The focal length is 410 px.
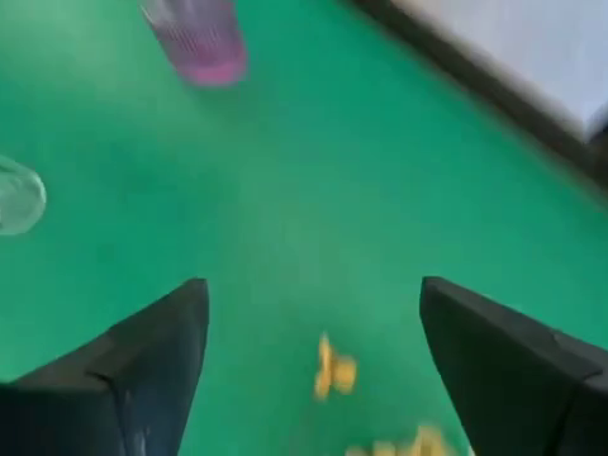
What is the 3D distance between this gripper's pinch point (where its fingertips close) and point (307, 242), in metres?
0.20

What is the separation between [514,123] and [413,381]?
0.21 meters

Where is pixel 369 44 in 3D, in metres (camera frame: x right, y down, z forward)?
(0.056, -0.158, 0.354)

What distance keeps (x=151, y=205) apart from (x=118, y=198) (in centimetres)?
3.2

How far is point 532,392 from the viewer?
67mm

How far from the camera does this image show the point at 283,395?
281 mm

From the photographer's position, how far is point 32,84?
385 mm

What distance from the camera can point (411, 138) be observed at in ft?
1.07

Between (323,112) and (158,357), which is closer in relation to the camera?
(158,357)

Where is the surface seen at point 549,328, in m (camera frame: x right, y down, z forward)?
(0.043, 0.018, 0.075)

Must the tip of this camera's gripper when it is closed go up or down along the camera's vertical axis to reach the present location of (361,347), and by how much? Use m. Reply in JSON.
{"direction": "down", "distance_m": 0.065}

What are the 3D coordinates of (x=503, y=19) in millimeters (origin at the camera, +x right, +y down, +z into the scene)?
(163, -171, 340)

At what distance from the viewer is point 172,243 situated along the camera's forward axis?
1.056 feet

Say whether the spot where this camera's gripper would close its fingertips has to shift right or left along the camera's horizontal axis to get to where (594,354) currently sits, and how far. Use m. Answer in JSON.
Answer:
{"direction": "right", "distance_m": 0.042}

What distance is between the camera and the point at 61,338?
0.31 m

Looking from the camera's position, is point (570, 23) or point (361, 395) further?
point (570, 23)

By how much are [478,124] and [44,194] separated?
36.7 cm

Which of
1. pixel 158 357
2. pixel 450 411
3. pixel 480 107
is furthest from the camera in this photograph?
pixel 480 107

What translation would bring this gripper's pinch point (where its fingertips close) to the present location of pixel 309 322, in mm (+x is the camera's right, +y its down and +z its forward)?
(0, 50, 184)

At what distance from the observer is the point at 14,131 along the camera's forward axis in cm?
37.1

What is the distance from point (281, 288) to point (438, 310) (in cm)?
21.3

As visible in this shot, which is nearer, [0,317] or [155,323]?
[155,323]

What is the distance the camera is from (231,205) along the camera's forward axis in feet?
1.07

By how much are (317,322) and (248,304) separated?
52 millimetres

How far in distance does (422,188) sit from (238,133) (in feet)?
0.51

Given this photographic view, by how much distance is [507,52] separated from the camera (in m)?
0.33

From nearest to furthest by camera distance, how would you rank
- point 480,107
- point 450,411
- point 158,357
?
point 158,357
point 450,411
point 480,107
